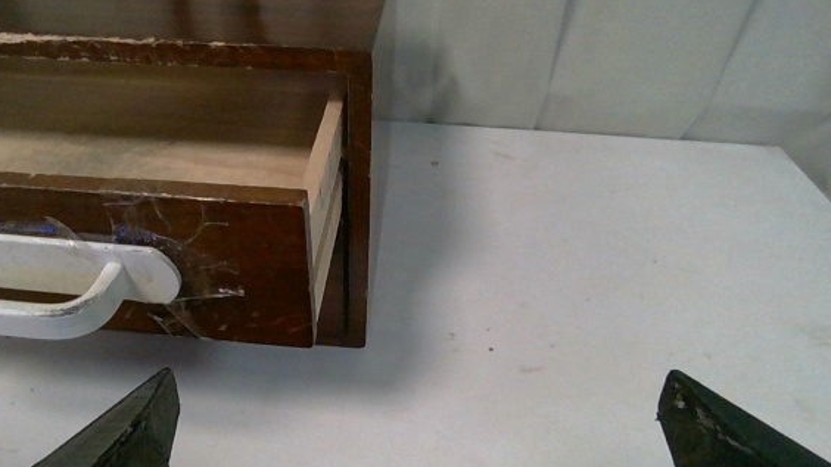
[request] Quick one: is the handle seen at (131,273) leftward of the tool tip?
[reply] yes
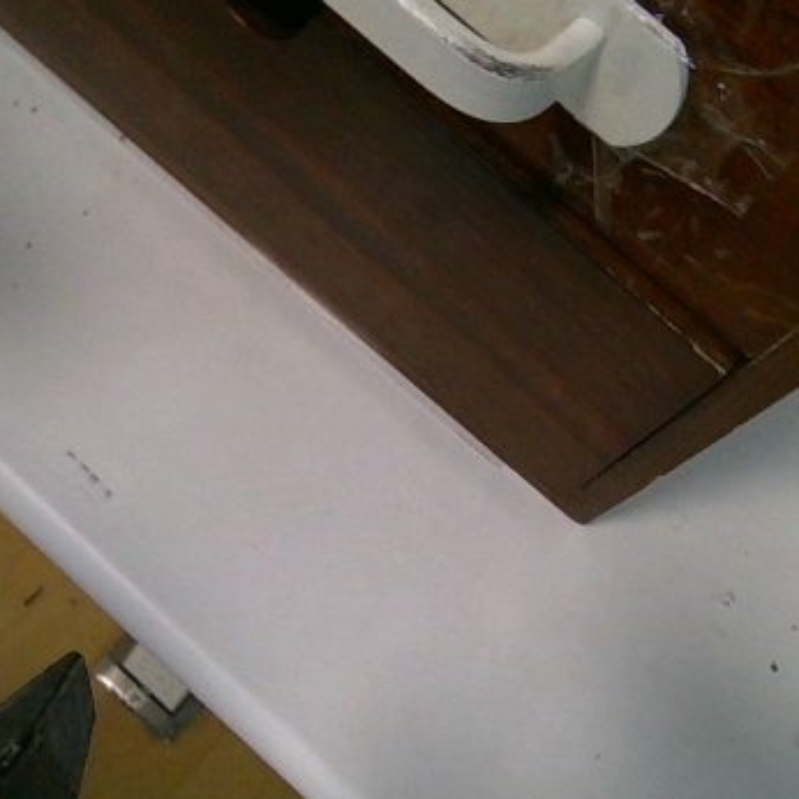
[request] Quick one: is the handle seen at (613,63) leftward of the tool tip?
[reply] no
